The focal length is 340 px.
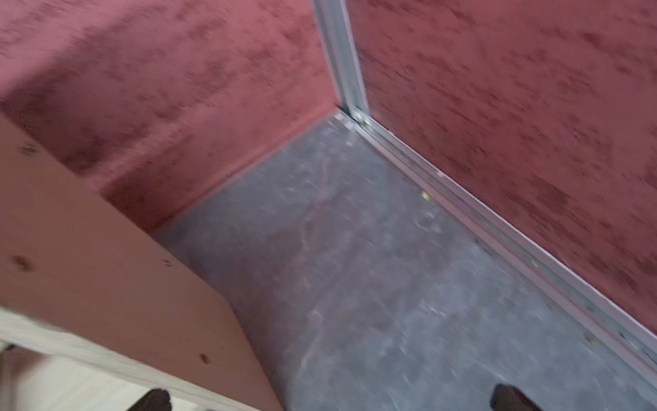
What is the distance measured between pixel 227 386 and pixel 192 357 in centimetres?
3.7

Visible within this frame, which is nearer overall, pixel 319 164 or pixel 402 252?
pixel 402 252

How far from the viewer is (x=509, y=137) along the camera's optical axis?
350mm

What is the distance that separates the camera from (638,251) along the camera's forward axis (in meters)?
0.287

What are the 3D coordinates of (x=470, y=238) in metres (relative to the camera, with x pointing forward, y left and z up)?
(0.368, -0.155, -0.034)

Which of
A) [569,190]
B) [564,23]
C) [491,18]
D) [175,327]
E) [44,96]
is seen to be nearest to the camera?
[175,327]

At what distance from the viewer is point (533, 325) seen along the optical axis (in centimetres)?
30.0

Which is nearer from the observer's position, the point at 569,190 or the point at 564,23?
the point at 564,23

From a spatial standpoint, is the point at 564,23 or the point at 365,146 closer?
the point at 564,23

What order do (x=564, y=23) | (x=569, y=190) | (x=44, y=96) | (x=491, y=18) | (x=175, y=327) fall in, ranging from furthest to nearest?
(x=44, y=96)
(x=569, y=190)
(x=491, y=18)
(x=564, y=23)
(x=175, y=327)

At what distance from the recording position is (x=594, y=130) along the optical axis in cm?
26.4

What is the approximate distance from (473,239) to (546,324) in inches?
3.96

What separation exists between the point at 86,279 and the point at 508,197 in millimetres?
410

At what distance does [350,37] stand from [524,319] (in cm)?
40.1

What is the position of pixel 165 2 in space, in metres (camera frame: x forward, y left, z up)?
(0.393, 0.187, 0.216)

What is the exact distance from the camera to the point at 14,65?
35.6 centimetres

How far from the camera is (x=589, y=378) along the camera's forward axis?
26.9 centimetres

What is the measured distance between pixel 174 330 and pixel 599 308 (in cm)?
36.9

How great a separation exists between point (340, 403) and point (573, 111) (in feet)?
0.989

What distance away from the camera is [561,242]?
14.25 inches

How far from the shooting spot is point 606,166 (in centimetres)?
27.2

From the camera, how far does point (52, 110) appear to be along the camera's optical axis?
1.286ft

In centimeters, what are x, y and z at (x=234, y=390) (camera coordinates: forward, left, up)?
(23.8, 6.7, -12.3)
